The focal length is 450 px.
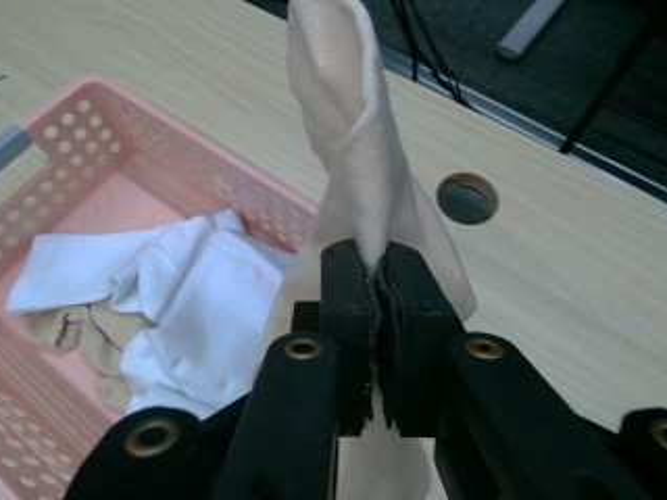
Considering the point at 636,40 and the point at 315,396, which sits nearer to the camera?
the point at 315,396

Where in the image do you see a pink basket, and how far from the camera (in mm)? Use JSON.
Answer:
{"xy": [73, 146], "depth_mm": 335}

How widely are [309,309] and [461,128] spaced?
34.9 cm

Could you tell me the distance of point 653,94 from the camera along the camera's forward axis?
1201 millimetres

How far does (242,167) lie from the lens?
28.3 centimetres

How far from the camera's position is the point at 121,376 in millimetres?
293

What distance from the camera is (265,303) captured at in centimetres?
31.0

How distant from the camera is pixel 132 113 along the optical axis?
0.323 metres

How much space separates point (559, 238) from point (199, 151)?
27.5 centimetres

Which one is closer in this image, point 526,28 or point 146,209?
point 146,209

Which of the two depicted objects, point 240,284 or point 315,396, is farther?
point 240,284

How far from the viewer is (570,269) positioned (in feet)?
1.117

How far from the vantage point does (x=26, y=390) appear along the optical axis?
30.4 centimetres

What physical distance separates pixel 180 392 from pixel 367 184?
0.236 metres

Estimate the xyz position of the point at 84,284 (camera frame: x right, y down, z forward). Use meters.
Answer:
(-0.177, 0.024, 0.318)

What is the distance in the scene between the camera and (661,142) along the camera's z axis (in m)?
1.144

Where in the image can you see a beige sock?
(344,94)

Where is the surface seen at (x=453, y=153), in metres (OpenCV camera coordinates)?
(0.102, -0.082, 0.386)

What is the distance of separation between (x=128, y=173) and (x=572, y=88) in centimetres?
121.7
